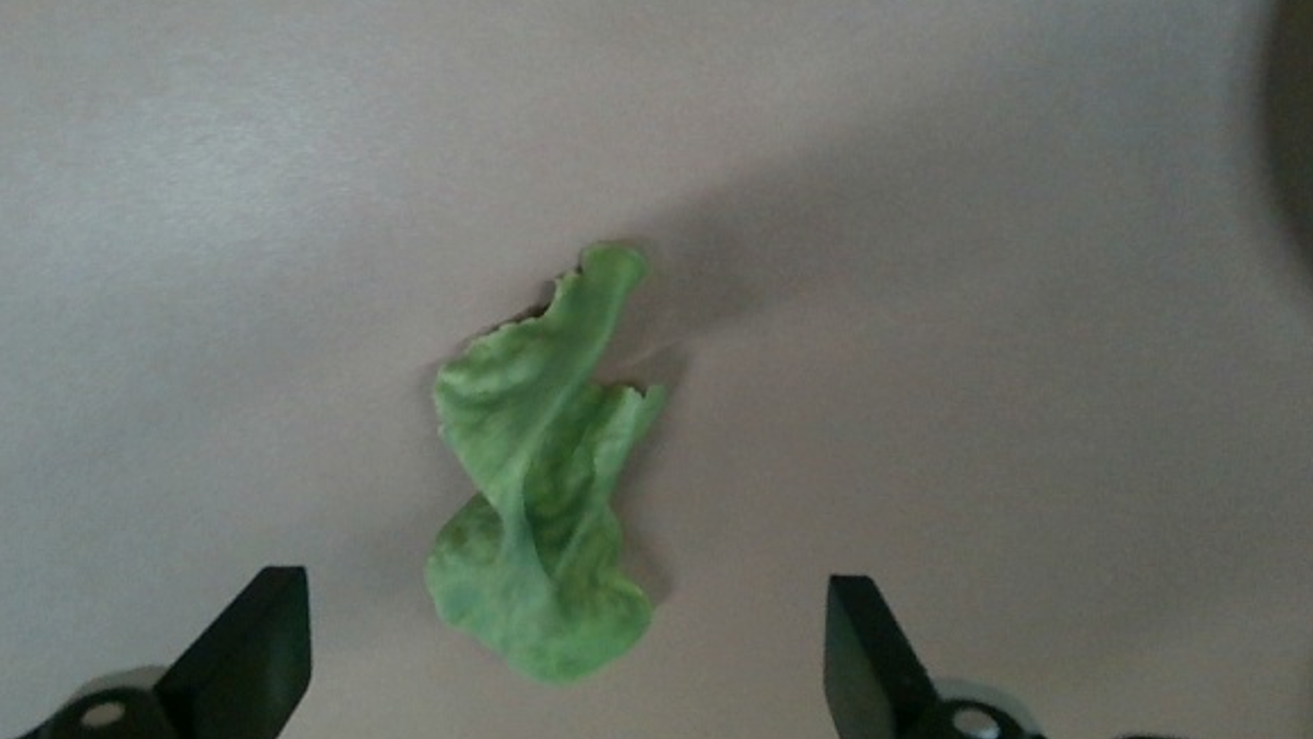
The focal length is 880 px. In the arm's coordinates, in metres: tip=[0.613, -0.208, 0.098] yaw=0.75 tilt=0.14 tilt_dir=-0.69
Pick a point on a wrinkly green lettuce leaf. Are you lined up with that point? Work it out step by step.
Wrinkly green lettuce leaf: pixel (522, 570)
Going straight down, the gripper lands at: (580, 458)
Error right in the picture: about -0.015 m
Error up in the picture: about -0.025 m
Picture right, in the arm's axes = (cos(yaw), sin(yaw)) = (cos(0.75), sin(0.75)) = (0.732, 0.682)
Picture up, in the arm's axes = (-sin(yaw), cos(yaw)) = (-0.682, 0.732)
Move = error right * picture right + error up * picture up = -0.015 * (0.732, 0.682) + (-0.025) * (-0.682, 0.732) = (0.006, -0.029) m
New position = tip + move = (0.613, -0.208) + (0.006, -0.029) = (0.619, -0.237) m
Length of the move = sqrt(0.006^2 + (-0.029)^2) = 0.030 m
Lined up (within 0.02 m)? 0.030 >= 0.02, so no
